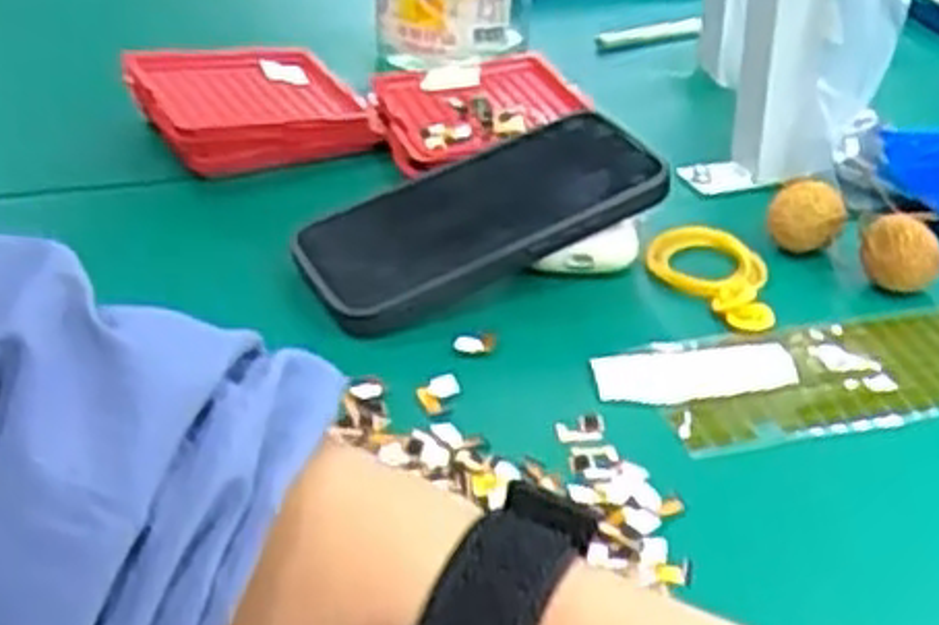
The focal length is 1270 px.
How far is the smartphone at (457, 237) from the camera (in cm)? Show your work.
Edge pixels: (315, 297), (654, 152)
True size across the line of sight ~ 16.2 cm
Size in the image = sqrt((654 - 315)**2 + (297 - 152)**2) = 369 px
Distance from the camera = focal length * true size / size in the image = 1270 * 16.2 / 369 = 55.8 cm
